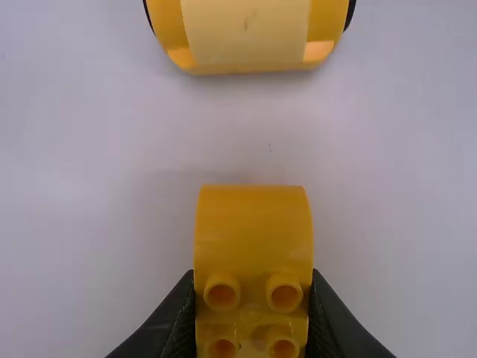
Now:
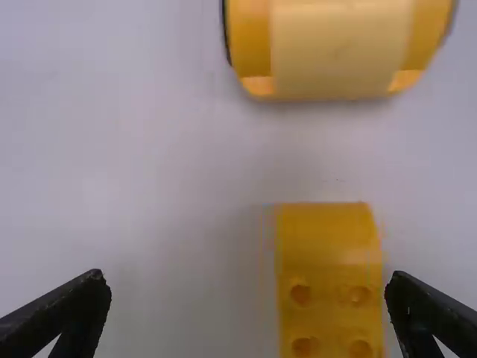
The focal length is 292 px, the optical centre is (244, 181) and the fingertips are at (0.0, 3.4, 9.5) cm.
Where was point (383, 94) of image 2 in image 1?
[303, 65]
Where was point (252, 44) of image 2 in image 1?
[168, 14]
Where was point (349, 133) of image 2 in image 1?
[280, 105]
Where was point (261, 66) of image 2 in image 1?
[181, 36]
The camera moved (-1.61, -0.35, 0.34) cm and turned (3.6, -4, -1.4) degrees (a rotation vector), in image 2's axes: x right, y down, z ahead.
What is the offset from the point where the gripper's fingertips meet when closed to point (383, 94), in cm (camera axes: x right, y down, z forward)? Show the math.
Same point in image 1: (303, 65)
Lens distortion: small
Corrected for the turn = (303, 65) rotated by (-3.6, 4, 1.4) degrees = (326, 86)
Parallax in x = 326 - 383 = -57 px
Pixels from centre = 326 - 244 = 82 px
Depth = (focal length × move right - pixels from centre × move ahead) / parallax = (292 × (-1.61) - 82 × 0.34) / (-57) = (-470.12 - 27.88) / (-57) = -498 / (-57) = 8.7 cm
Right of the camera = (x - centre x) × depth / focal length = (383 - 244) × 8.7 / 292 = 4.1 cm
Down from the camera = (y - centre y) × depth / focal length = (94 - 181) × 8.7 / 292 = -2.6 cm
Offset = (right, down, depth) - fingertips = (4.1, -2.6, 8.7) - (0.0, 3.4, 9.5) = (4.1, -6.0, -0.8) cm
Between the fingers? no
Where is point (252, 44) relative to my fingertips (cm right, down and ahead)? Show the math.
Same point in image 1: (168, 14)
Lens distortion: small
Corrected for the turn = (168, 14) rotated by (-3.6, 4, 1.4) degrees = (195, 38)
Parallax in x = 195 - 252 = -57 px
Pixels from centre = 195 - 244 = -49 px
Depth = (focal length × move right - pixels from centre × move ahead) / parallax = (292 × (-1.61) - (-49) × 0.34) / (-57) = (-470.12 - (-16.66)) / (-57) = -453.46 / (-57) = 8.0 cm
Right of the camera = (x - centre x) × depth / focal length = (252 - 244) × 8.0 / 292 = 0.2 cm
Down from the camera = (y - centre y) × depth / focal length = (44 - 181) × 8.0 / 292 = -3.8 cm
Offset = (right, down, depth) - fingertips = (0.2, -3.8, 8.0) - (0.0, 3.4, 9.5) = (0.2, -7.2, -1.5) cm
Between the fingers? no
